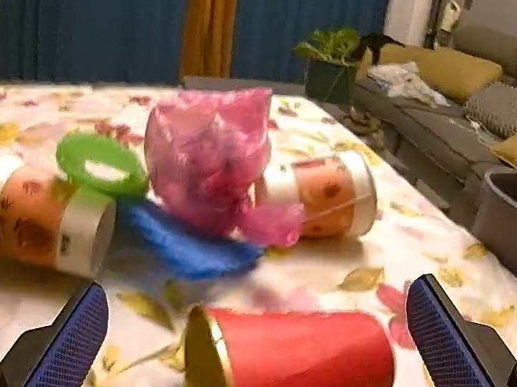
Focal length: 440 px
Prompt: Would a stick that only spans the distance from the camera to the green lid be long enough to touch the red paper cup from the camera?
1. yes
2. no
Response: 1.

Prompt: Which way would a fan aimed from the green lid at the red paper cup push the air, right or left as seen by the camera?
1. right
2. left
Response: 1.

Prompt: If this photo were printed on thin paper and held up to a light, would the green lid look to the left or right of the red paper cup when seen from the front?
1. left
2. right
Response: 1.

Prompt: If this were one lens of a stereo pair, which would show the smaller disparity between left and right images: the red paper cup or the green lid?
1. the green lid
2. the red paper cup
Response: 1.

